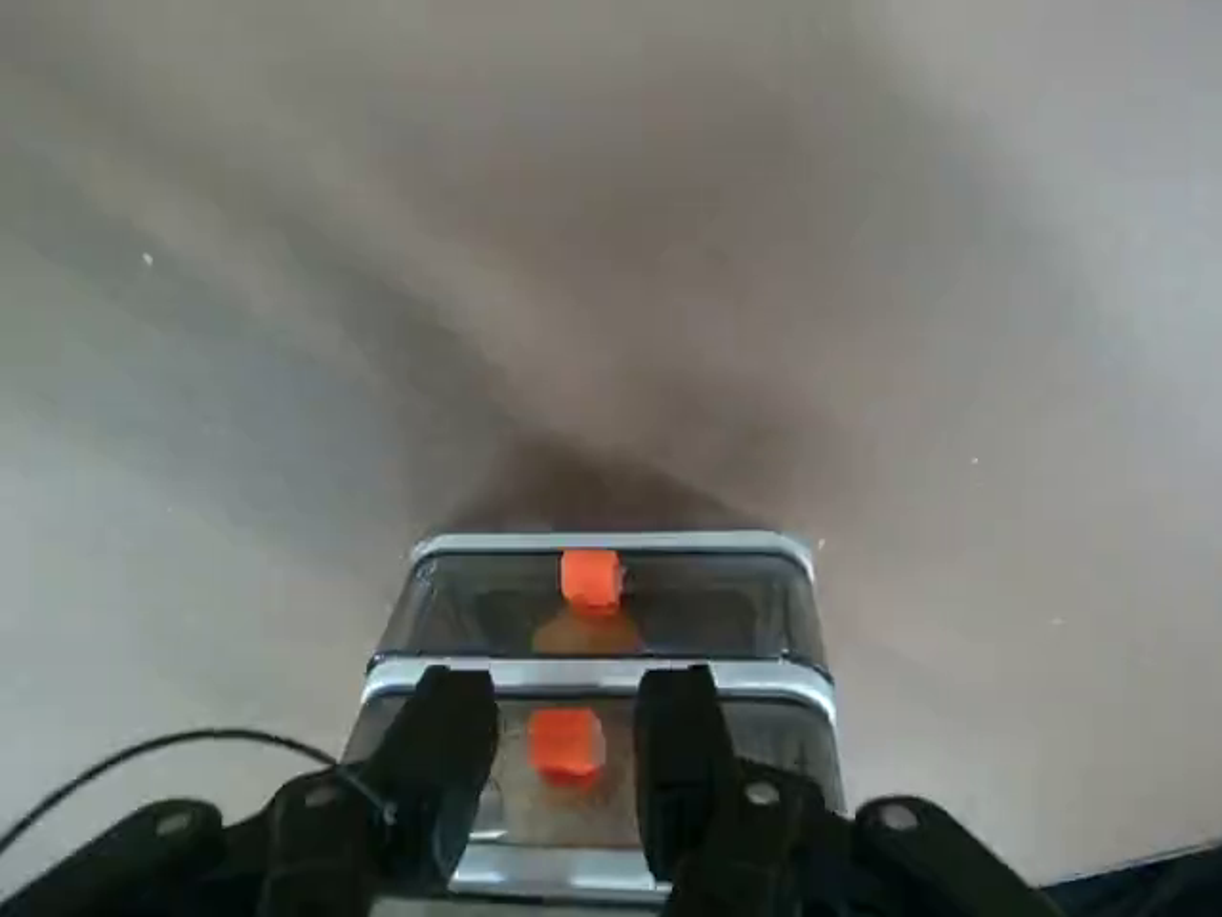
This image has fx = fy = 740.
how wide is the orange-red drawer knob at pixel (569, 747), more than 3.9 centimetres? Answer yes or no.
no
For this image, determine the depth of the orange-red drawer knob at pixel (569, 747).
approximately 0.169 metres
